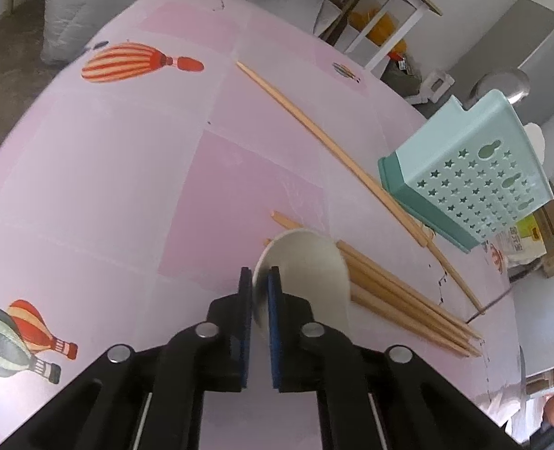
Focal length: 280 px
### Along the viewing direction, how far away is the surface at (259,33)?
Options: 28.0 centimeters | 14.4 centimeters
28.0 centimeters

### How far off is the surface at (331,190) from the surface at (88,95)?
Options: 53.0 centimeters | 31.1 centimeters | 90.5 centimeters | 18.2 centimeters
18.2 centimeters

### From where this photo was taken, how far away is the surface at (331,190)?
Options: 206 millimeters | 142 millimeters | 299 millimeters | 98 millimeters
206 millimeters

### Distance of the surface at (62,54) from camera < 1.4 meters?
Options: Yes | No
Yes

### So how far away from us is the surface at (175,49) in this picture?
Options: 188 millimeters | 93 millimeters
188 millimeters

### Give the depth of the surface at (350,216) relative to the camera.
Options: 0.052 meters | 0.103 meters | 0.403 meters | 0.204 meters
0.204 meters

